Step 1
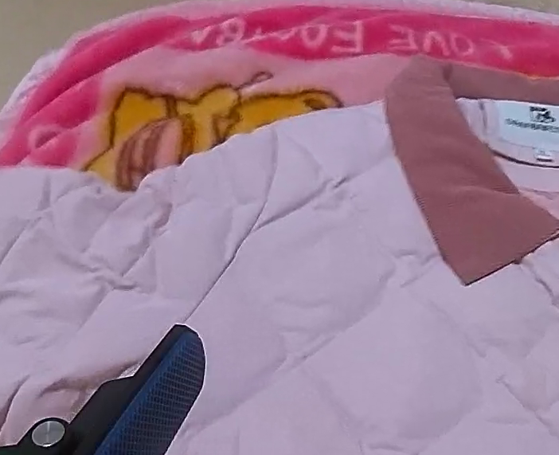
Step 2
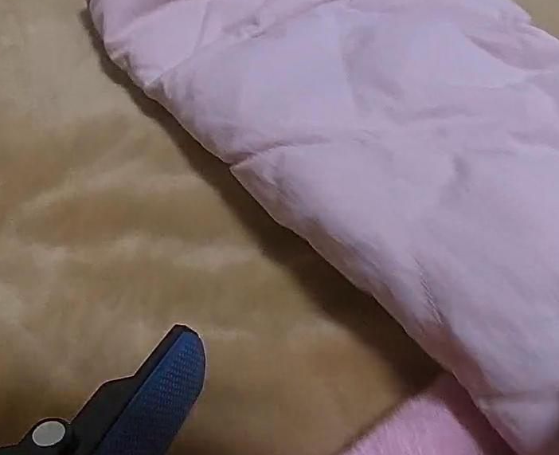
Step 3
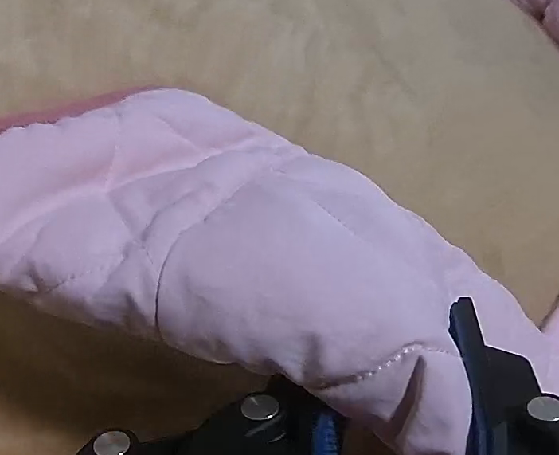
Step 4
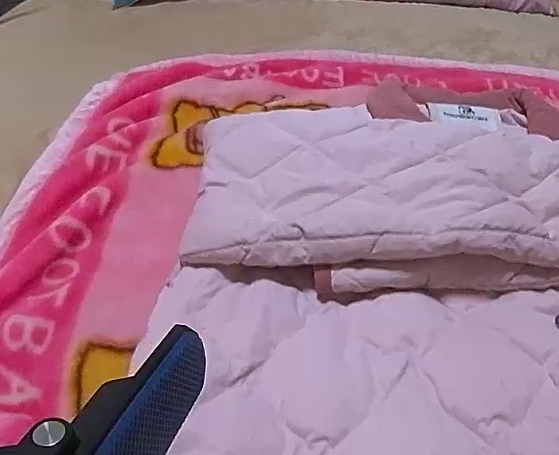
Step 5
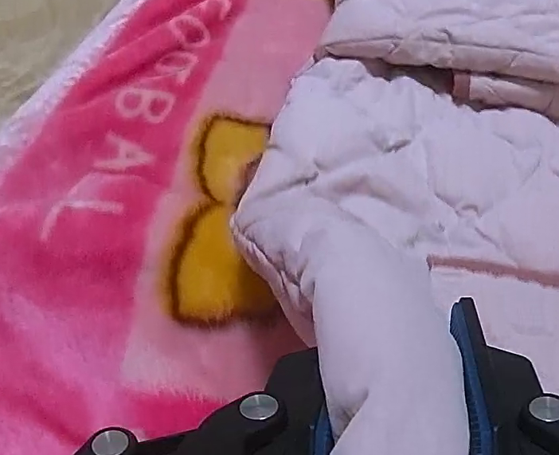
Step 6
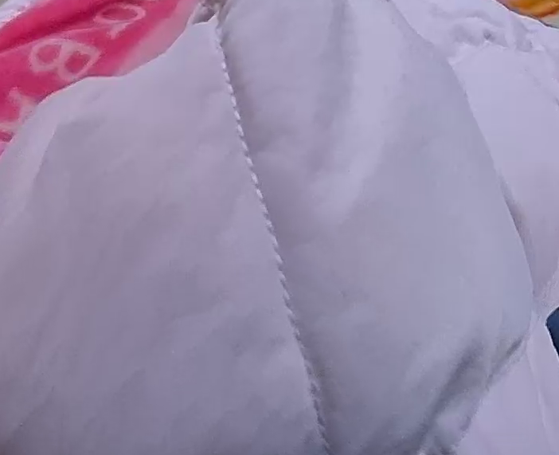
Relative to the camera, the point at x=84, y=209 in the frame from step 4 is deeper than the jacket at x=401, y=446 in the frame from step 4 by 7.9 in.
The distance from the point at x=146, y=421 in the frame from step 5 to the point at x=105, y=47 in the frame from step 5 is 12.6 in.
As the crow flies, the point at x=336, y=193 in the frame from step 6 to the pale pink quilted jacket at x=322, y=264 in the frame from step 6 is 0.4 in.
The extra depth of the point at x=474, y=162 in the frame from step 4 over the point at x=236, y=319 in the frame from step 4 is 2.2 in.
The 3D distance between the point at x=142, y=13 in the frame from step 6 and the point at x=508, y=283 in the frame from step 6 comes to 11.7 in.
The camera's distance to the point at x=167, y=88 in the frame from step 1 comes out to 17.0 in.
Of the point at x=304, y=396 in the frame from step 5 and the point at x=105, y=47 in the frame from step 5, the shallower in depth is the point at x=304, y=396 in the frame from step 5.
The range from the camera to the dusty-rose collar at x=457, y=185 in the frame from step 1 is 11.0 in.
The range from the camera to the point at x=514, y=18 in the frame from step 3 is 36.5 in.
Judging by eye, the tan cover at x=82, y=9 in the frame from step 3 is 12.9 in from the camera.
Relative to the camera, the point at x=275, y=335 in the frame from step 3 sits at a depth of 3.0 in.
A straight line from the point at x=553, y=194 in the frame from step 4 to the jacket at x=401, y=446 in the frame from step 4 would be 9.0 in long.
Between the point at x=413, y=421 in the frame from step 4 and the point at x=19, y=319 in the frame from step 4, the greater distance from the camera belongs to the point at x=19, y=319 in the frame from step 4.
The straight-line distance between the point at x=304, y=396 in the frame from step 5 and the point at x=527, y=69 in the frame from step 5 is 11.9 in.
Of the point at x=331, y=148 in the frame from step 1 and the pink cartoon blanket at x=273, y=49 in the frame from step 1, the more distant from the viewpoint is the pink cartoon blanket at x=273, y=49 in the frame from step 1.
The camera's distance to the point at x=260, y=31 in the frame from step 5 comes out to 16.3 in.
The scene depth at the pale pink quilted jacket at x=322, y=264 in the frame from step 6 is 2.6 in.
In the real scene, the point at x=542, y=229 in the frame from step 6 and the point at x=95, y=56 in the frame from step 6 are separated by 9.7 in, point to point.
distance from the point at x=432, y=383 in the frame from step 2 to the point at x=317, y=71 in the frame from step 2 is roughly 4.1 in
